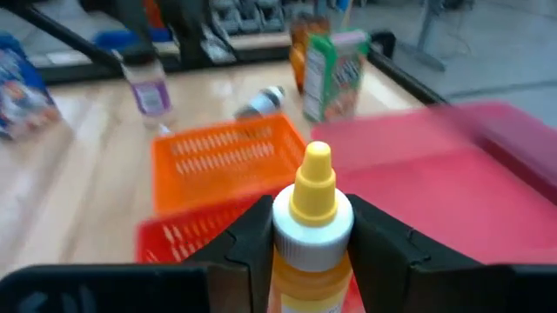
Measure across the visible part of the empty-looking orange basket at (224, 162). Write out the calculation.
Actual size ≈ 15.1 cm
Edge pixels: (152, 178), (304, 145)
Apparent size = √((304 - 152)² + (178 - 145)²) = 156 px
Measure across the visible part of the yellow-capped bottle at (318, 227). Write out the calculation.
Actual size ≈ 2.4 cm
Edge pixels: (274, 226), (351, 228)
Apparent size = √((351 - 274)² + (228 - 226)²) = 77 px
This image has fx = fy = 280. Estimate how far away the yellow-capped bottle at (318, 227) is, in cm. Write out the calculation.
Distance = focal length · actual size / apparent size = 280 · 2.4 / 77 = 8.7 cm
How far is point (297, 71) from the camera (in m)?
0.463
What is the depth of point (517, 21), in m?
3.673
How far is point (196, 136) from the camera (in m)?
0.309
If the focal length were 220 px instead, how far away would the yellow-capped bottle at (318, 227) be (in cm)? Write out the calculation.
Distance = focal length · actual size / apparent size = 220 · 2.4 / 77 = 6.9 cm
